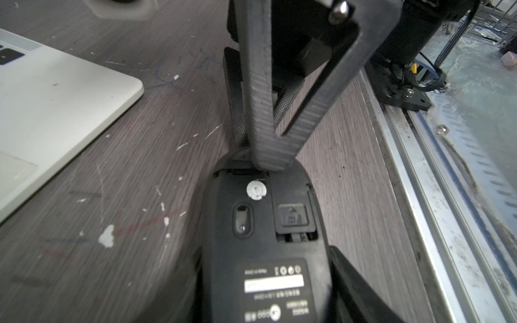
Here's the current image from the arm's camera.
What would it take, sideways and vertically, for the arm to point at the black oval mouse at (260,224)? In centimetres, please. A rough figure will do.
The move is 0 centimeters to the left and 3 centimeters up.

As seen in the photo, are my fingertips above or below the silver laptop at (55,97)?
The fingertips appear below the silver laptop at (55,97) in the photo.

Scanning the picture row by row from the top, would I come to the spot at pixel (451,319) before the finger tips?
No.

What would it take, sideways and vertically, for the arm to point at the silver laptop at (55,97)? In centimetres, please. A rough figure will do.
The move is 15 centimeters to the left and 6 centimeters up.

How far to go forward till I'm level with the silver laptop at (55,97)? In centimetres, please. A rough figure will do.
7 centimeters.

